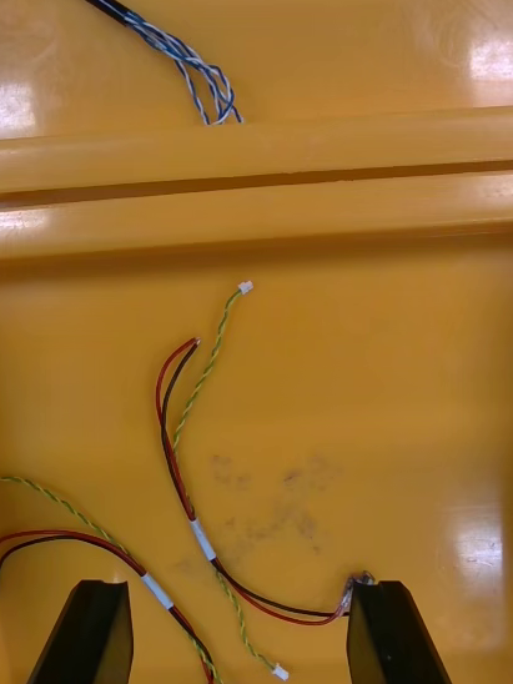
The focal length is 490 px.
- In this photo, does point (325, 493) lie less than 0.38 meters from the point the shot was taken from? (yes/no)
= yes
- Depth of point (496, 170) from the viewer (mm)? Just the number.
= 150
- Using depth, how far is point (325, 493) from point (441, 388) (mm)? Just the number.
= 75
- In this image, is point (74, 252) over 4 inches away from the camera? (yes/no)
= yes
